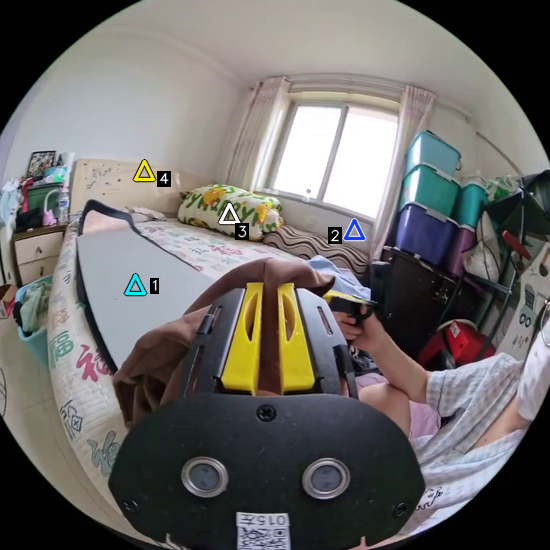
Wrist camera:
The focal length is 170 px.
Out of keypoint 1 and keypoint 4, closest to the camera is keypoint 1.
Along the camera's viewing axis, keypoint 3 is 1.68 m out.
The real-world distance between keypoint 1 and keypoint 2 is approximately 2.01 m.
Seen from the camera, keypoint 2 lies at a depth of 1.81 m.
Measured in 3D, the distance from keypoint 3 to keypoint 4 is 1.39 m.
